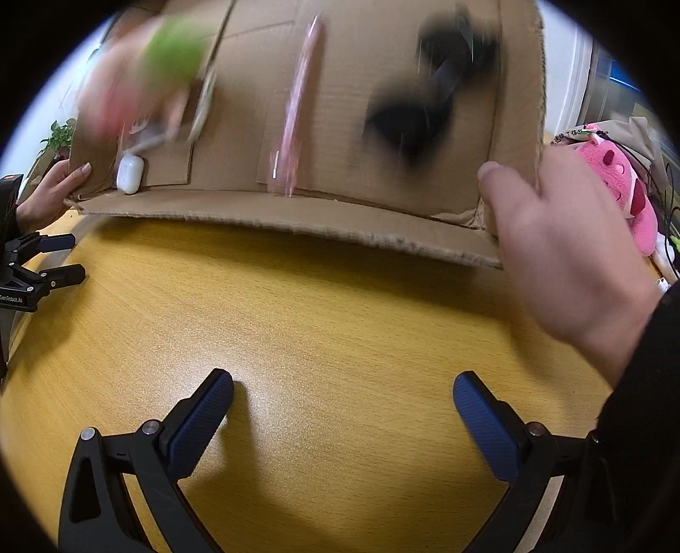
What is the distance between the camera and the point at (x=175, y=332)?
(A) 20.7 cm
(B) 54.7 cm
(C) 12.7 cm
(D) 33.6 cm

(C) 12.7 cm

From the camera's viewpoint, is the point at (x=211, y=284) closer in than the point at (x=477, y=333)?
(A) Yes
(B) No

(B) No

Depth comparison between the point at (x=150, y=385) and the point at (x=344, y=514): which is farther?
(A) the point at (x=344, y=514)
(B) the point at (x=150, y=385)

(B) the point at (x=150, y=385)

